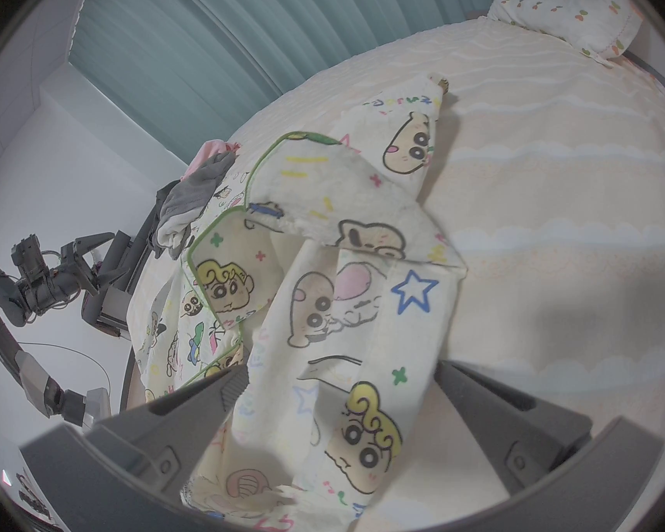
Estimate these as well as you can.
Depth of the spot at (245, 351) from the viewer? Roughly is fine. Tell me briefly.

Looks like 14cm.

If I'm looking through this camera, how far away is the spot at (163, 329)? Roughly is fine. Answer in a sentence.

It's roughly 26cm from the lens.

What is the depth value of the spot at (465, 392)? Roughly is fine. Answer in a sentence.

That's 6cm.

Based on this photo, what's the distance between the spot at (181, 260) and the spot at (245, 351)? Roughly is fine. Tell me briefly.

Around 34cm.

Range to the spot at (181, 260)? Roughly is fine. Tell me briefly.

Estimated at 36cm.

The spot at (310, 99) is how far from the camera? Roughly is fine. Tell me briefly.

48cm.

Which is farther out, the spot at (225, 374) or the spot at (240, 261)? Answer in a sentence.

It's the spot at (240, 261).

